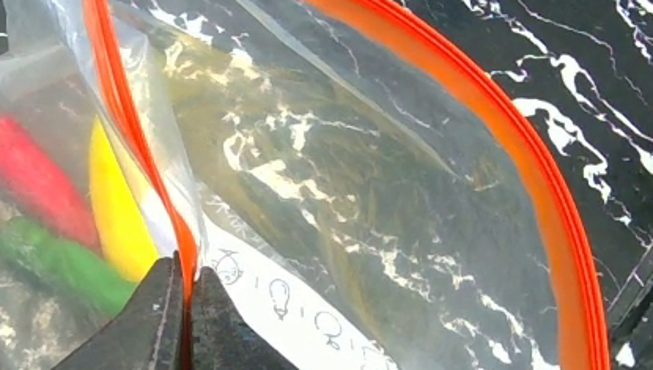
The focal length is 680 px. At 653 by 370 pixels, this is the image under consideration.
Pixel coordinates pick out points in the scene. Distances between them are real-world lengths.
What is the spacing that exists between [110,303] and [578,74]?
1.049 feet

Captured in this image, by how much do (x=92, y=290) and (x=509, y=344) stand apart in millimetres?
218

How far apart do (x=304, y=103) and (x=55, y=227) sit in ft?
0.51

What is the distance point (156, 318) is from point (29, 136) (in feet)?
0.76

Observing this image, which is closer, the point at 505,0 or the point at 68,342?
the point at 68,342

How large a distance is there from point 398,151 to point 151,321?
11.91 inches

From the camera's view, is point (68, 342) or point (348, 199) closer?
point (68, 342)

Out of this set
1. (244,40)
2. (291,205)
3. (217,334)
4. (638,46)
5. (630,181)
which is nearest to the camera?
(217,334)

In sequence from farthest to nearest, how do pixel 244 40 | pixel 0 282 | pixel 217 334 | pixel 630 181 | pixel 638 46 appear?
1. pixel 638 46
2. pixel 630 181
3. pixel 244 40
4. pixel 0 282
5. pixel 217 334

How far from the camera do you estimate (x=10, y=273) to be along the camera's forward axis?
0.994 feet

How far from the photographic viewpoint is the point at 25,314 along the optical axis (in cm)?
30.0

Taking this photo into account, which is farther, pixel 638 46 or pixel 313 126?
pixel 638 46

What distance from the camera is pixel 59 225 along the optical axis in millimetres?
306

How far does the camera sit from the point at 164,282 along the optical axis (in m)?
0.12

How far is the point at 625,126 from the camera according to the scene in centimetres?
45.5

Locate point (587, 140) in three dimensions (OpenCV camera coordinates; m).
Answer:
(0.153, -0.026, 0.442)

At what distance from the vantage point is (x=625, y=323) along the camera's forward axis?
0.41 meters

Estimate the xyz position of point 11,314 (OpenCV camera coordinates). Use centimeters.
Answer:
(-14.7, 6.1, 29.8)

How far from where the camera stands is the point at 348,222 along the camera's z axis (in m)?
0.37

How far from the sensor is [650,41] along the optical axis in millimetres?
488

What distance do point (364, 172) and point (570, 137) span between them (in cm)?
13.5

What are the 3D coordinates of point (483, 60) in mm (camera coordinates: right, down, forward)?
(93, -75, 439)

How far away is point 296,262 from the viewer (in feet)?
1.16
